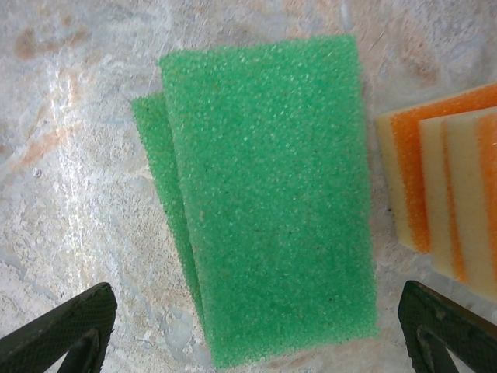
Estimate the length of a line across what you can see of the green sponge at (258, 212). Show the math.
True size ≈ 11.1 cm
Edge pixels: (242, 49), (272, 354)
Size in the image = √((272 − 242)² + (354 − 49)²) = 306 px
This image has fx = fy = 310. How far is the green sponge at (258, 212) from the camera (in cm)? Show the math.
Depth = focal length × true size ÷ size in the image = 310 × 11.1 ÷ 306 = 11.2 cm
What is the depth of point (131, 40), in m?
0.13
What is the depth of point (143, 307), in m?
0.15
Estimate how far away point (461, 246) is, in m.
0.12
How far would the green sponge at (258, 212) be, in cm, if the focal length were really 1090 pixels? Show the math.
Depth = focal length × true size ÷ size in the image = 1090 × 11.1 ÷ 306 = 39.5 cm
